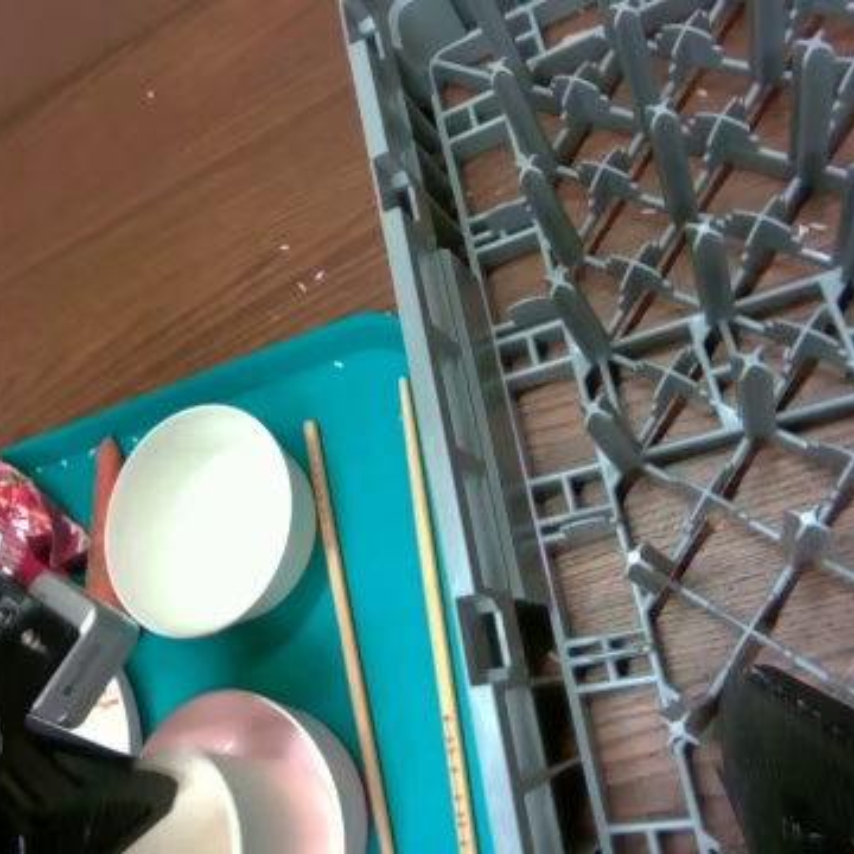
Please report the distance between the fingertips and the bowl at (209, 513). Answer in centimetres. 31.3 centimeters.
Measured only along the gripper's pointing direction, how far away from the fingertips is the wooden stick at (314, 442)? Answer in centimetres. 30.4 centimeters.
From the jaws, how far left or right is the wooden stick at (314, 442)? Answer in centimetres. Left by 2.6 centimeters.
